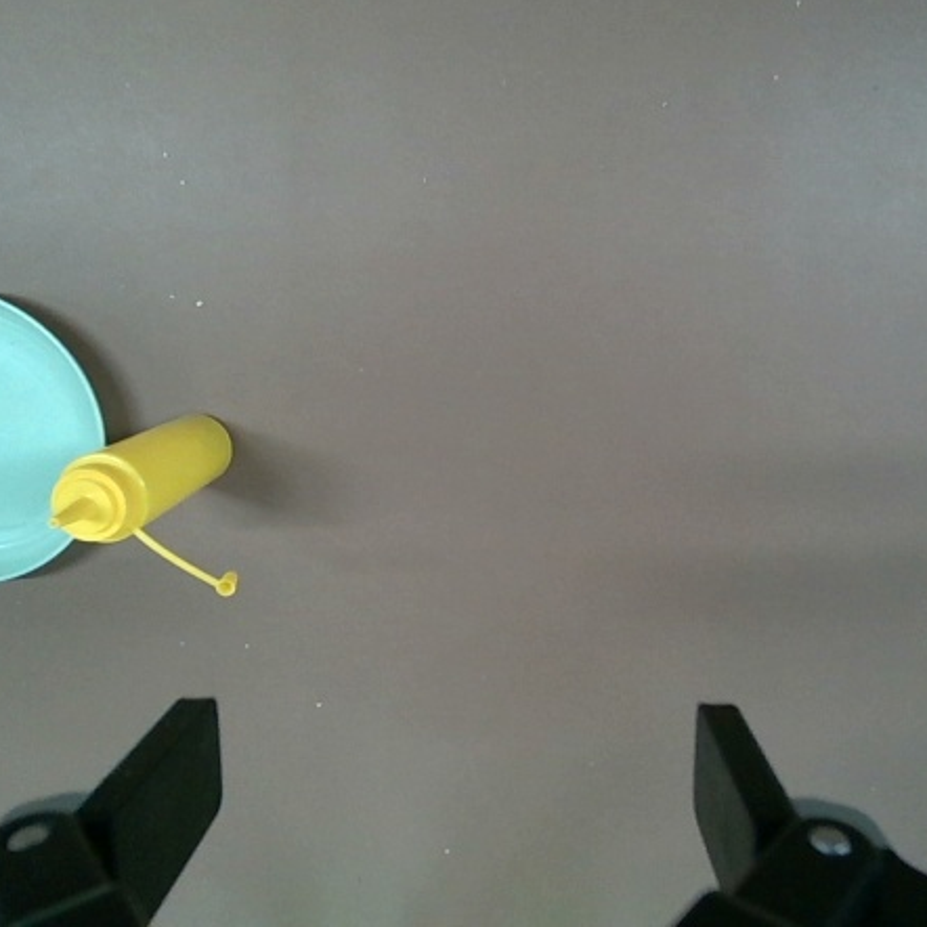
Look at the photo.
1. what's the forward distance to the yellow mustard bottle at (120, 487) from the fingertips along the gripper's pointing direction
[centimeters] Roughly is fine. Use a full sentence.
The along-axis distance from the fingertips to the yellow mustard bottle at (120, 487) works out to 24 centimeters.
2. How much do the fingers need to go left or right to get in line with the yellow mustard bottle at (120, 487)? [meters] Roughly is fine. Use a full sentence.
Relative to the jaws, the side-to-side position of the yellow mustard bottle at (120, 487) is 0.19 meters to the left.
